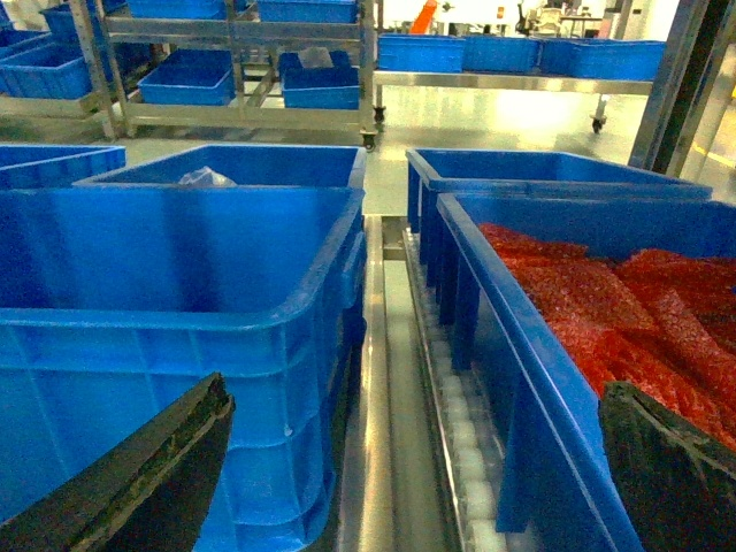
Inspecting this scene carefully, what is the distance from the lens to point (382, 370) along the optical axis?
563 millimetres

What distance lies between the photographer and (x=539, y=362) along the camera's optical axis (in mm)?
216

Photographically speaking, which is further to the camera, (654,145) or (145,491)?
(654,145)

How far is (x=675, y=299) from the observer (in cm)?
44.1

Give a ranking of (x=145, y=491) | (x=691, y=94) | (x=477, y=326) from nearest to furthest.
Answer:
(x=145, y=491)
(x=477, y=326)
(x=691, y=94)

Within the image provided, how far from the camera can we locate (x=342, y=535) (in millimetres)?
376

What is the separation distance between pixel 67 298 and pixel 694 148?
1.018 metres

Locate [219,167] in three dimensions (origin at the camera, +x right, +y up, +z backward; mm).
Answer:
(-334, 252, -977)

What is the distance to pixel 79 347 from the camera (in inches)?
8.84

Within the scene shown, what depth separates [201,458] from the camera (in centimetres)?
8.5

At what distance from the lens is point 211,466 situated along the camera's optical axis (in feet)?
0.298

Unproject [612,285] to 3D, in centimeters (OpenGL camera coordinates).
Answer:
(23.3, 0.0, -45.3)

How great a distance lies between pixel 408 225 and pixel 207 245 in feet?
1.772

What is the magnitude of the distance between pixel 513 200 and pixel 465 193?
0.195 feet

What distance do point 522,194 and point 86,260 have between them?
0.536m

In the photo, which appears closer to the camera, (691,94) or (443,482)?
(443,482)

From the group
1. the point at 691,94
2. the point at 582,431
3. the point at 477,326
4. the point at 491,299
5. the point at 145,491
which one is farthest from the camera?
the point at 691,94

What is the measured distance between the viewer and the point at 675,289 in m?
0.489

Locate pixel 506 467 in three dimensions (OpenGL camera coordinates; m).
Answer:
(0.085, -0.120, -0.301)

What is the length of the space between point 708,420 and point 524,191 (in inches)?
13.04

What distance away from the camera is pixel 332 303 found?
317 millimetres

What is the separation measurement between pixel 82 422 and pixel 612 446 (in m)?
0.256

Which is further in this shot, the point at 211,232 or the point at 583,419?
the point at 211,232
